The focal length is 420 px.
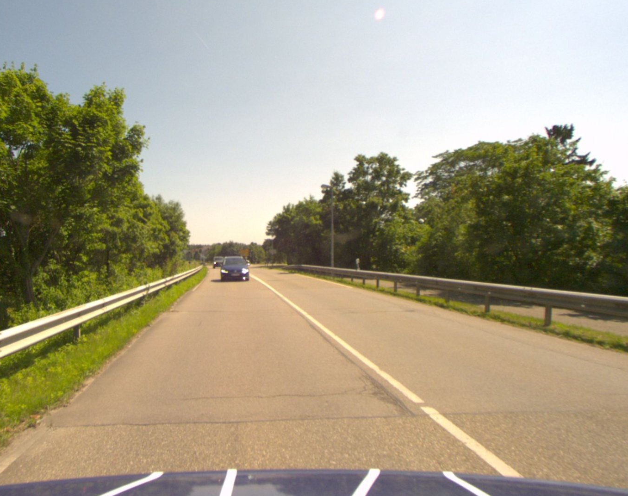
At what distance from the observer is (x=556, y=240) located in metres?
17.4

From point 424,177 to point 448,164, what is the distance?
4.37 m

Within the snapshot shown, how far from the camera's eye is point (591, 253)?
1564 cm

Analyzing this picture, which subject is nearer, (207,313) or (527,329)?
(527,329)

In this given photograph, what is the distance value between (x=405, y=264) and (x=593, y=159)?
46.6 metres

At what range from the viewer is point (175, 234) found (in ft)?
155

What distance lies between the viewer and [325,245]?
2034 inches

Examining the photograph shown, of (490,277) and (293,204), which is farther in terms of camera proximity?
(293,204)

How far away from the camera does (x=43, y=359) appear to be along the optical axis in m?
5.74

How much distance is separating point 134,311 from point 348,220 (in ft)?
93.3

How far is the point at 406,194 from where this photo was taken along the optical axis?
41065 mm

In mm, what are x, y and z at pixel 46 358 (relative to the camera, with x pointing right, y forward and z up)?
(-4120, 5759, -1705)

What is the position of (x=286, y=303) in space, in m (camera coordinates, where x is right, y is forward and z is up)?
(-1.06, 14.18, -1.86)

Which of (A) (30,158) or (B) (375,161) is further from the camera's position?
(B) (375,161)

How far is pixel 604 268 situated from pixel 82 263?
21521 mm

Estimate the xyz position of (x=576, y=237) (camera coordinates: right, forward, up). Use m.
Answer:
(8.98, 17.14, 0.35)

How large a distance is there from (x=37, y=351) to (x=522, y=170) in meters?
18.3

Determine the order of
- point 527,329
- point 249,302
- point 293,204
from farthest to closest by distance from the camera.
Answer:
1. point 293,204
2. point 249,302
3. point 527,329

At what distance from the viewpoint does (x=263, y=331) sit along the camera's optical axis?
8812mm

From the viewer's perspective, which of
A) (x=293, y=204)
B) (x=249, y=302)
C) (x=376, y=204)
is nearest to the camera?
(x=249, y=302)

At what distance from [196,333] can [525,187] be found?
15434mm

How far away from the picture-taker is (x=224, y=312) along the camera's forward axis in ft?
39.7

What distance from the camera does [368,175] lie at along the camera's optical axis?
1699 inches
